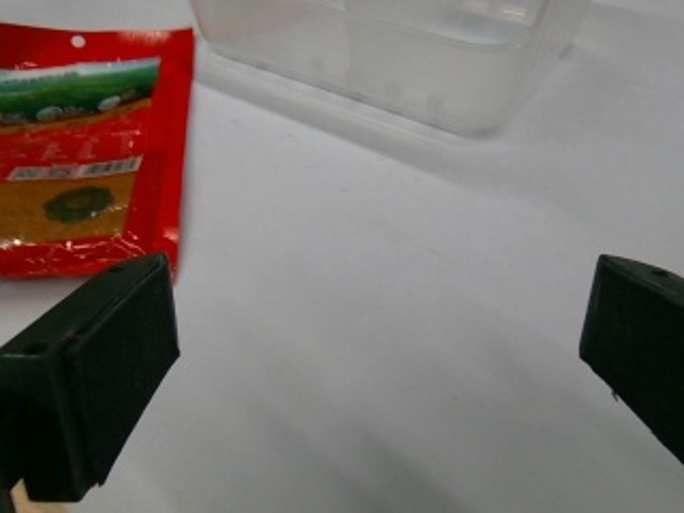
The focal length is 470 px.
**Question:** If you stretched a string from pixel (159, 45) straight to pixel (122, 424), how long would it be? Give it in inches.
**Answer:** 12.0 inches

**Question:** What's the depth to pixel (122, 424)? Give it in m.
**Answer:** 0.073 metres

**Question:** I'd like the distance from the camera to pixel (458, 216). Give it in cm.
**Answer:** 20.1 centimetres

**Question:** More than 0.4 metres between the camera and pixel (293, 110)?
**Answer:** No

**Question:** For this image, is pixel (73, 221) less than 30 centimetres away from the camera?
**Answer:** Yes

